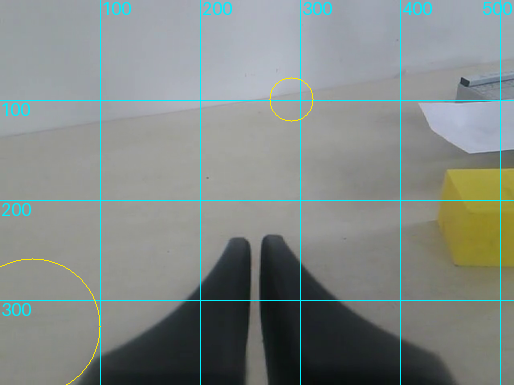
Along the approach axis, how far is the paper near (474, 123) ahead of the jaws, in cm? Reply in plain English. The along-axis distance from the fingertips to the paper near (474, 123) works out to 35.1 cm.
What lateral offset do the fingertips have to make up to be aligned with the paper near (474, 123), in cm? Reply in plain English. To line the gripper up with the paper near (474, 123), it needs to move 25.0 cm right.
